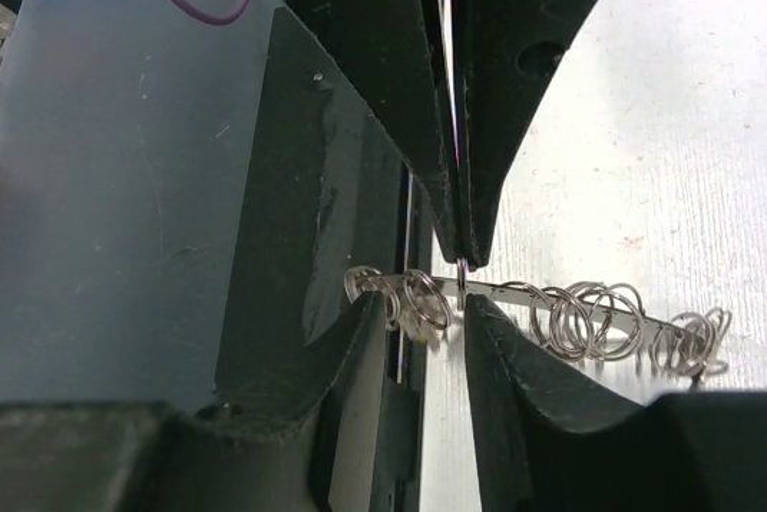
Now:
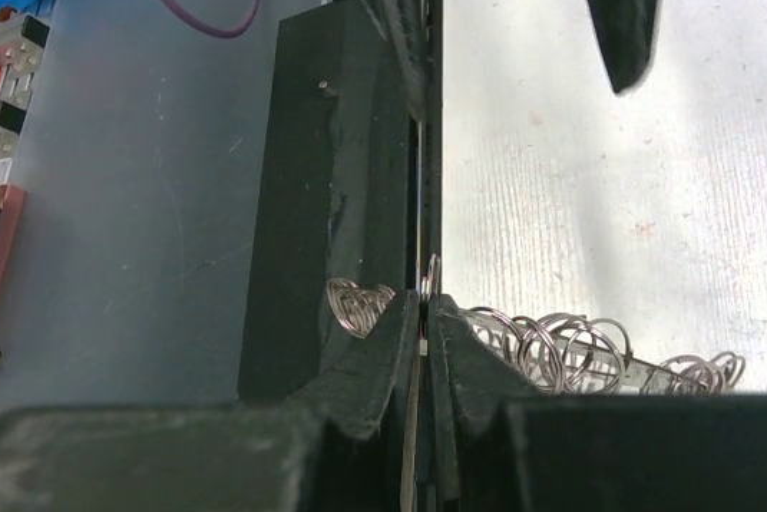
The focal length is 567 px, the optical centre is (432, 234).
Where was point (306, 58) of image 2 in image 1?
[301, 48]
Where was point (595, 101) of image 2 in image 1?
[591, 115]
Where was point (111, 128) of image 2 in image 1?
[89, 104]
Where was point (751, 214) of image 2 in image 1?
[735, 234]
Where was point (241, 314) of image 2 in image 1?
[222, 304]
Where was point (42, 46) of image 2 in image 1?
[15, 12]
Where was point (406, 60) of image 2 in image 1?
moved
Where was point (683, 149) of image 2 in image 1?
[673, 168]
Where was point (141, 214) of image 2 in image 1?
[118, 195]
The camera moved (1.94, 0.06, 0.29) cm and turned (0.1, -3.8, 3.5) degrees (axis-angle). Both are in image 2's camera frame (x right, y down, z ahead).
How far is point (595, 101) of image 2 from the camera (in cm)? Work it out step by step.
Same point in image 1: (591, 115)
Lens distortion: small
Corrected for the turn = (591, 115) rotated by (-0.1, 3.8, -3.5) degrees = (625, 103)
Shift in x = 625 − 595 = 30 px
Pixels from centre = 625 − 432 = 193 px
Depth = (focal length × move right − pixels from centre × move ahead) ÷ shift = (567 × 1.94 − 193 × 0.29) ÷ 30 = (1099.98 − 55.97) ÷ 30 = 1044.01 ÷ 30 = 34.8 cm
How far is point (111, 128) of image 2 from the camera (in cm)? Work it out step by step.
Same point in image 1: (89, 104)
Lens distortion: small
Corrected for the turn = (89, 104) rotated by (-0.1, 3.8, -3.5) degrees = (132, 129)
Shift in x = 132 − 111 = 21 px
Pixels from centre = 132 − 432 = -300 px
Depth = (focal length × move right − pixels from centre × move ahead) ÷ shift = (567 × 1.94 − (-300) × 0.29) ÷ 21 = (1099.98 − (-87)) ÷ 21 = 1186.98 ÷ 21 = 56.5 cm
